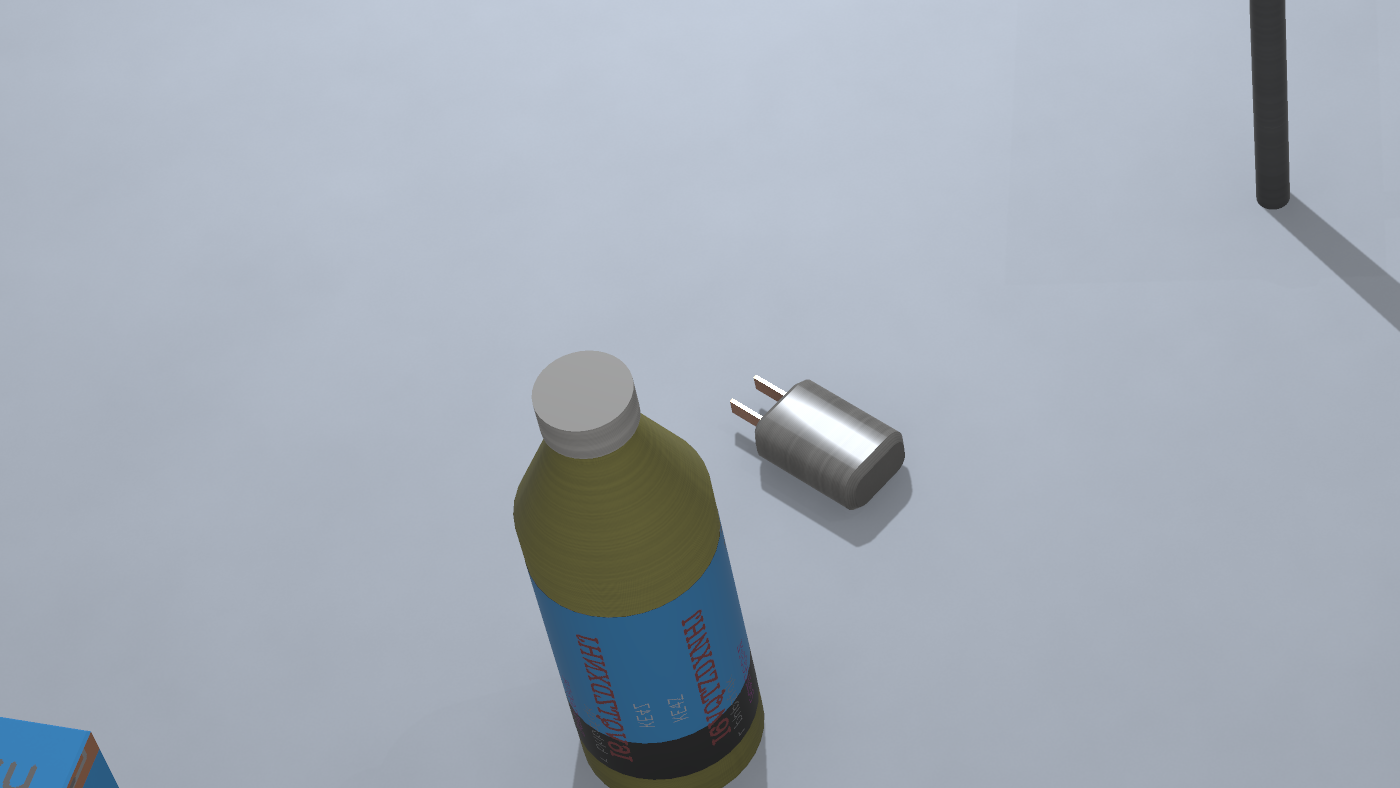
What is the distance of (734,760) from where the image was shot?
1.162 meters

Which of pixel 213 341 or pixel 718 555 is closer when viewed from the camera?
pixel 718 555

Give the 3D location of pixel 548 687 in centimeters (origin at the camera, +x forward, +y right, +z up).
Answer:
(120.1, -5.0, -9.7)

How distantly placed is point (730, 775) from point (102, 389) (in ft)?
0.974

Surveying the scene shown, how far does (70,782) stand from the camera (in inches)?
38.09

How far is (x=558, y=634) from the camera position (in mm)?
1109

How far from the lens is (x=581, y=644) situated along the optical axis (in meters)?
1.102

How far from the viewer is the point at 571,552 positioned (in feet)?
3.508

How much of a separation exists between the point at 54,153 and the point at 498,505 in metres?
0.261

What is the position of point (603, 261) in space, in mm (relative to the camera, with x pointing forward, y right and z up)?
(1315, -35, 48)

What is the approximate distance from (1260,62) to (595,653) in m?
0.319

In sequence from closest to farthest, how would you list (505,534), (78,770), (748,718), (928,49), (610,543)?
(78,770)
(610,543)
(748,718)
(505,534)
(928,49)

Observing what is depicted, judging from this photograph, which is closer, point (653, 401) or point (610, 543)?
point (610, 543)

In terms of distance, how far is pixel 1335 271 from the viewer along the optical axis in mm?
1264

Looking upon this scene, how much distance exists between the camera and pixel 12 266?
1.356m

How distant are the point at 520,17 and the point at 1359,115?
32.5cm

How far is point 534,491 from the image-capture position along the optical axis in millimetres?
1074
